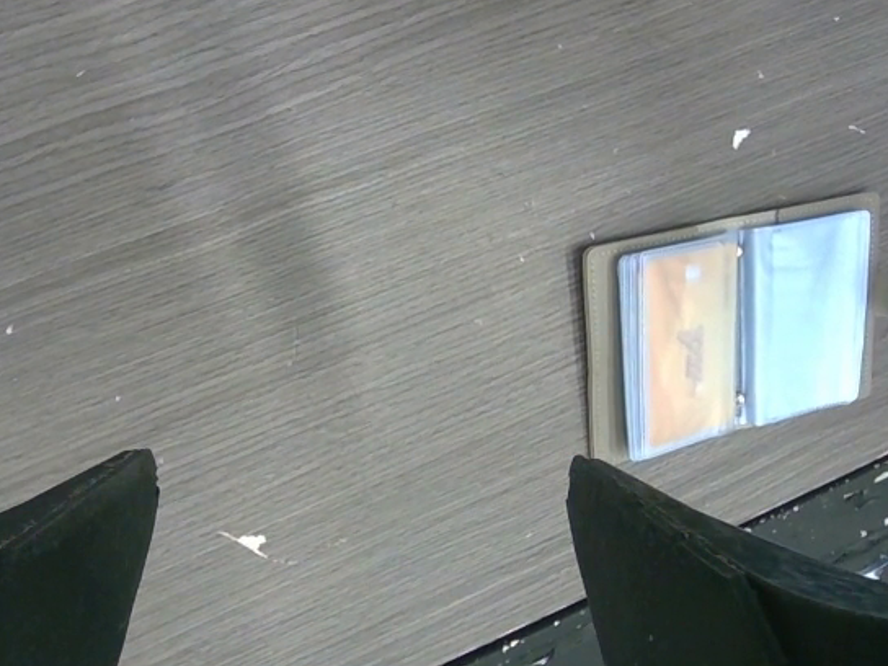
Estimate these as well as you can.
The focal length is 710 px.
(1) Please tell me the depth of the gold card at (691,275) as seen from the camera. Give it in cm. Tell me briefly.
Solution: The depth of the gold card at (691,275) is 30.7 cm.
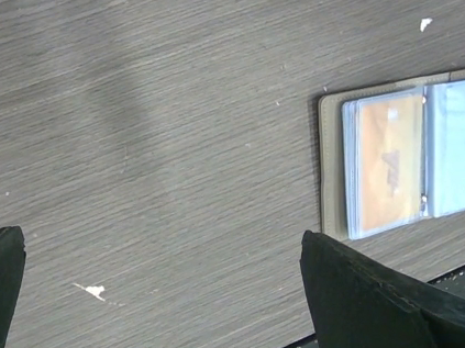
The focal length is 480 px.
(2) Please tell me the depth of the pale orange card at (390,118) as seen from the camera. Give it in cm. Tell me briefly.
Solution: The depth of the pale orange card at (390,118) is 31.0 cm.
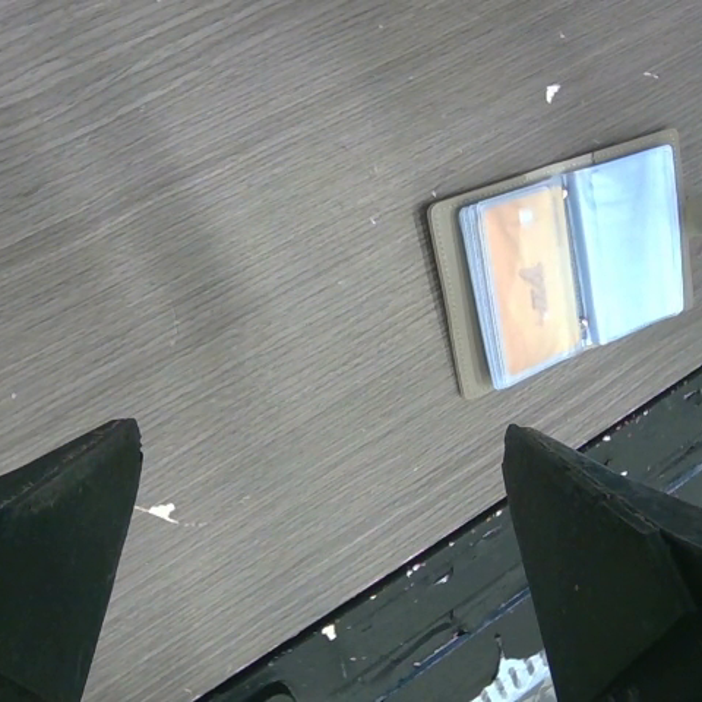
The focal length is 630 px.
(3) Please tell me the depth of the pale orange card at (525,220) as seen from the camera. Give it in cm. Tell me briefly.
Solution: The depth of the pale orange card at (525,220) is 30.8 cm.
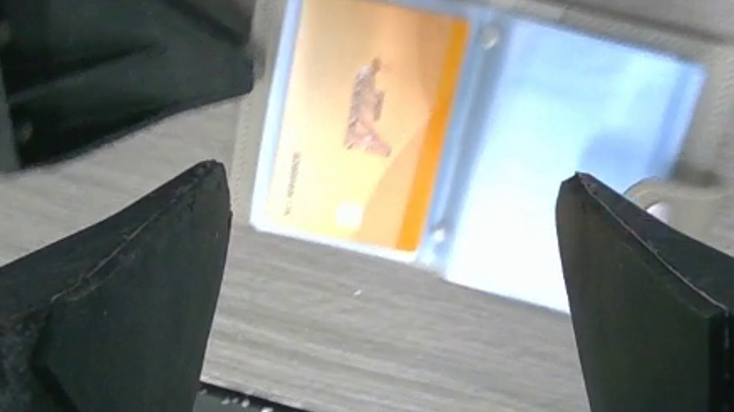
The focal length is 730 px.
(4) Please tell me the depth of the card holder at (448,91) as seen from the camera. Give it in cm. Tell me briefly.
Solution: The depth of the card holder at (448,91) is 24.0 cm.
